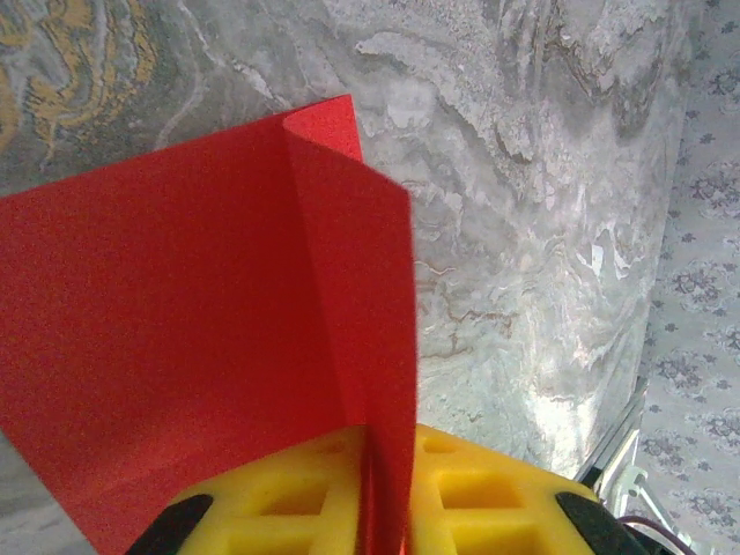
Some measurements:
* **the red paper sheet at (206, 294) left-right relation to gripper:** Left.
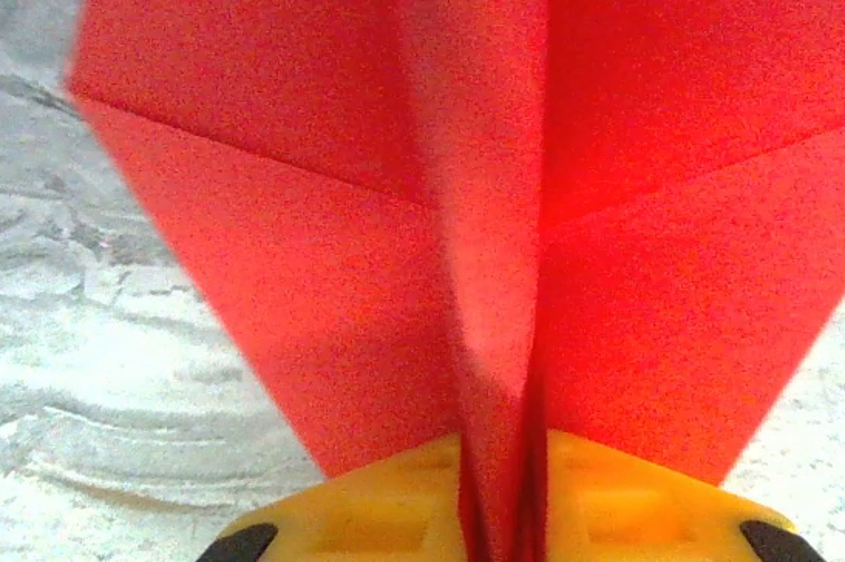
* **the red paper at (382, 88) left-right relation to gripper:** Left.
